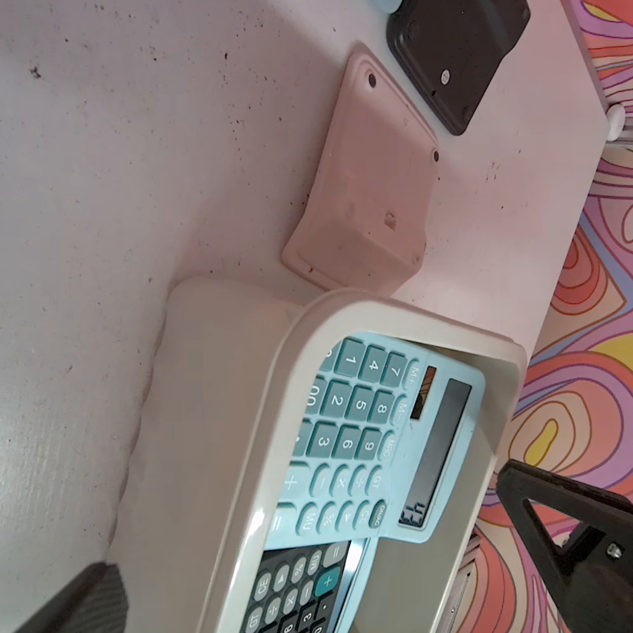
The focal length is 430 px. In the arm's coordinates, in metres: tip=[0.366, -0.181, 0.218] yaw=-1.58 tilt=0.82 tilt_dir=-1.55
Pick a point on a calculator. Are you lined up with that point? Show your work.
Calculator: at (394, 399)
Where the gripper would land if lowered straight down: (80, 331)
Gap right in the picture ≈ 0.123 m
Gap up in the picture ≈ -0.050 m
Picture right, in the arm's axes = (cos(yaw), sin(yaw)) = (cos(-1.58), sin(-1.58)) = (-0.009, -1.000)
Picture up, in the arm's axes = (-sin(yaw), cos(yaw)) = (1.000, -0.009)
Move = gap right × picture right + gap up × picture up = 0.123 × (-0.009, -1.000) + (-0.050) × (1.000, -0.009) = (-0.051, -0.123) m
New position = tip + move = (0.366, -0.181) + (-0.051, -0.123) = (0.315, -0.304) m
Length of the move = √((-0.051)² + (-0.123)²) = 0.133 m
Lined up (within 0.02 m)? 0.133 ≥ 0.02, so no
